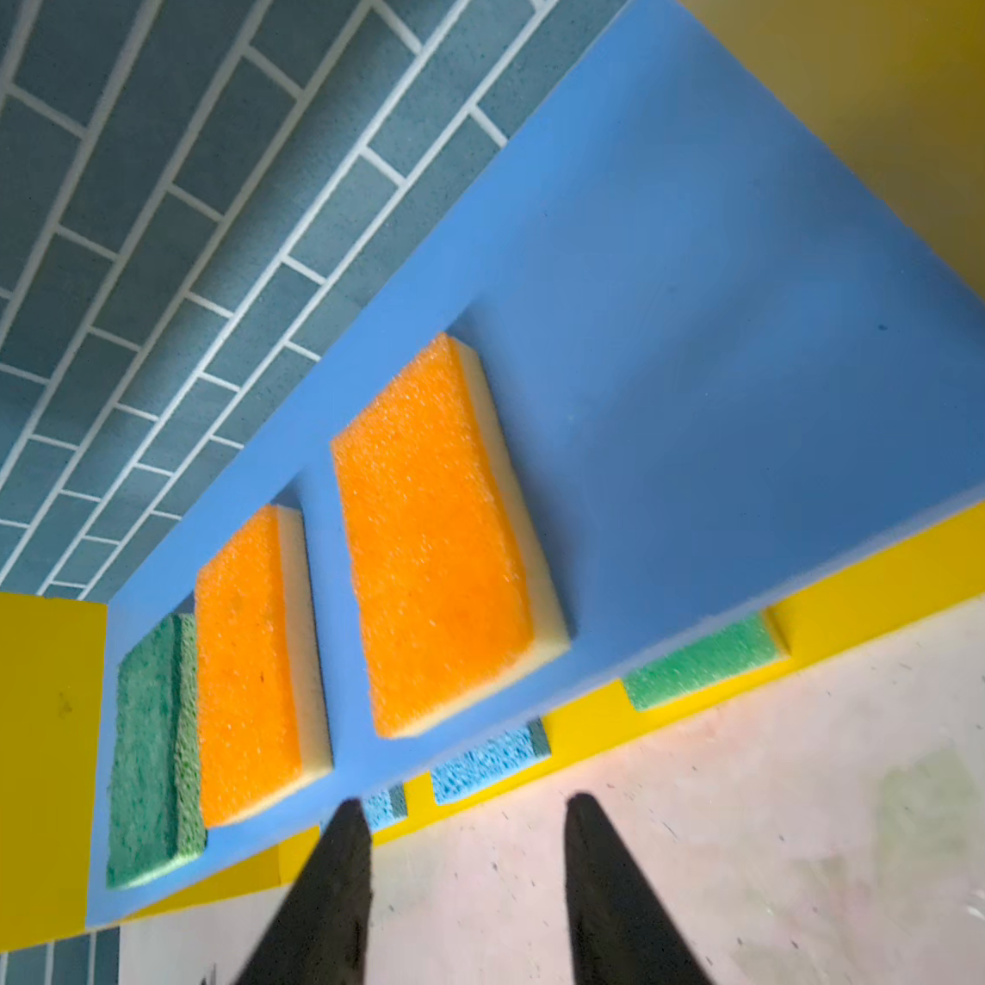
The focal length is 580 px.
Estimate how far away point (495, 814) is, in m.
0.344
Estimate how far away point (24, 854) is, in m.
0.347
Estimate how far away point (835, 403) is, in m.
0.140
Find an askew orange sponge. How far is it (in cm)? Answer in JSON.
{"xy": [457, 603], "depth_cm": 18.0}
